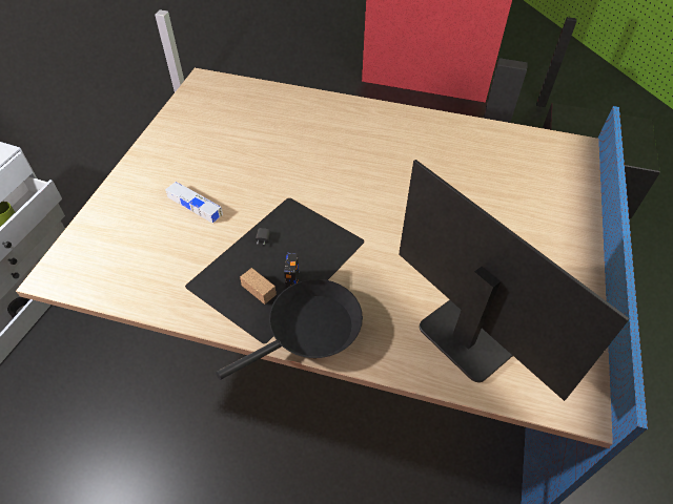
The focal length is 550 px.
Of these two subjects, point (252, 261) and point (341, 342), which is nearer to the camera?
point (341, 342)

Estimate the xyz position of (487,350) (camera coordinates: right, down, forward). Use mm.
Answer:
(384, 250, 1388)

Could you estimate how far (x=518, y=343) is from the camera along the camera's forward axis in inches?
49.29

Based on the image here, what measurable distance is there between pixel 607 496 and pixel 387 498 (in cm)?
77.9

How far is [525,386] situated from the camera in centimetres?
133.5

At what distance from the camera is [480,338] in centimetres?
140.9

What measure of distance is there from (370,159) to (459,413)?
1.04 meters

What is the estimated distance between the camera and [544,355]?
1.20 m

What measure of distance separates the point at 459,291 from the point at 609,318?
40.0 centimetres

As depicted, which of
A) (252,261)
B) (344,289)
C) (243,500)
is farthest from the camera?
(243,500)

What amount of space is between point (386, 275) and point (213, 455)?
1.01 meters

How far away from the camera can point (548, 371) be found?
1215 mm

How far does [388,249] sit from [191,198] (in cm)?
62.2

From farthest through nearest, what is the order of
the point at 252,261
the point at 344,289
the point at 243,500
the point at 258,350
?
1. the point at 243,500
2. the point at 252,261
3. the point at 344,289
4. the point at 258,350

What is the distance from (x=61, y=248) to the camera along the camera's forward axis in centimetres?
159.8

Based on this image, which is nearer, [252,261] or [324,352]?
[324,352]

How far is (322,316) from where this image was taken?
1.45m

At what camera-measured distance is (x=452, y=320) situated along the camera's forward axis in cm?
144.3

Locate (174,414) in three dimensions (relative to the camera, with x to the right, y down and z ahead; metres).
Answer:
(-0.623, 0.623, 2.101)

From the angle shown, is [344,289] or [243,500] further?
[243,500]

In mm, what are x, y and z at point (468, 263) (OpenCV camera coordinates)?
(303, 25, 1253)

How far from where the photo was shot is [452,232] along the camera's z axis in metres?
1.24

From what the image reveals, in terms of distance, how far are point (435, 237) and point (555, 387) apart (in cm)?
43.3
